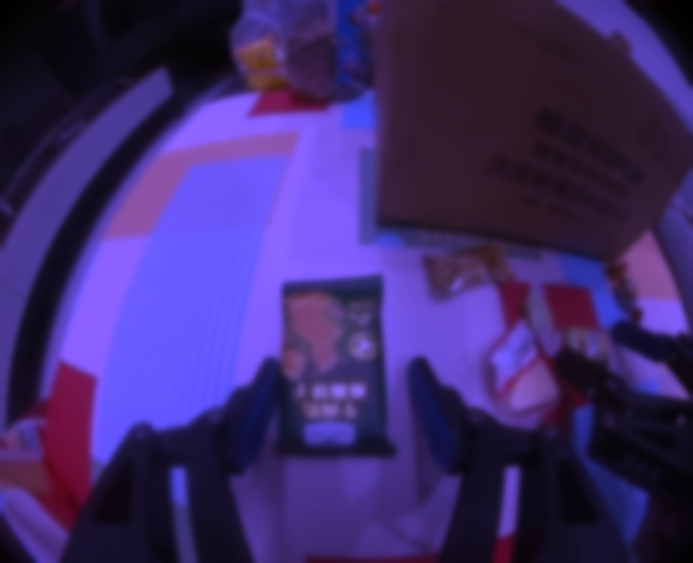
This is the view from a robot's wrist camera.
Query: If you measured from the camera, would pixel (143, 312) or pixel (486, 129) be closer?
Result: pixel (486, 129)
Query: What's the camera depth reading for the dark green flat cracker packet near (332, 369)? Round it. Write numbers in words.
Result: eleven centimetres
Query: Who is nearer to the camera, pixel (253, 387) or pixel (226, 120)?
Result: pixel (253, 387)
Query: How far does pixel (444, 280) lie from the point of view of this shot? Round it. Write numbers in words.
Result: fourteen centimetres
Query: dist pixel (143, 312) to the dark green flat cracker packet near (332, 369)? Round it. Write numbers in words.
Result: twelve centimetres
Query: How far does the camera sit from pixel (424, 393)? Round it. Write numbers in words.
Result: nine centimetres
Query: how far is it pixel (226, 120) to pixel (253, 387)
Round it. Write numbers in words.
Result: twenty-nine centimetres
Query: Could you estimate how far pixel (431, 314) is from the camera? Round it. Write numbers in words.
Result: thirteen centimetres
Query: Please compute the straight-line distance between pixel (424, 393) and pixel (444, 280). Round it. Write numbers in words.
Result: six centimetres
